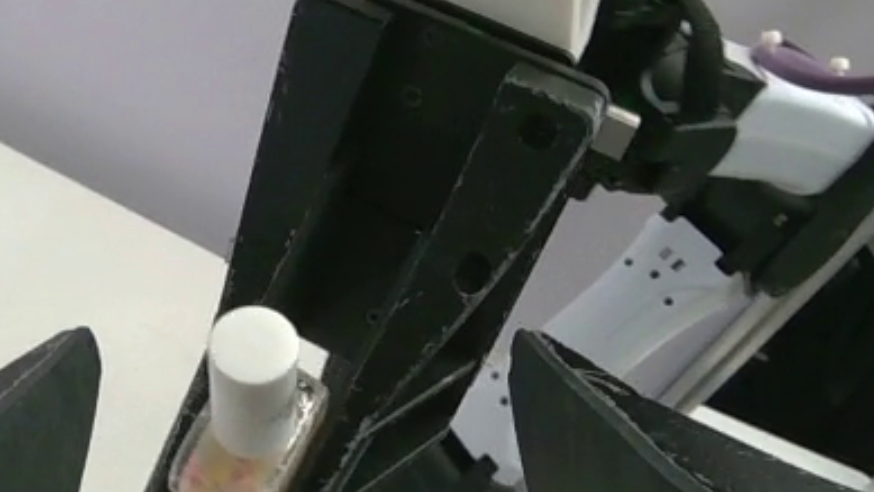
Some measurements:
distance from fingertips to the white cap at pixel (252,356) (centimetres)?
0.8 centimetres
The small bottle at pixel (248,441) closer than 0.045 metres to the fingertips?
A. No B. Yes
B
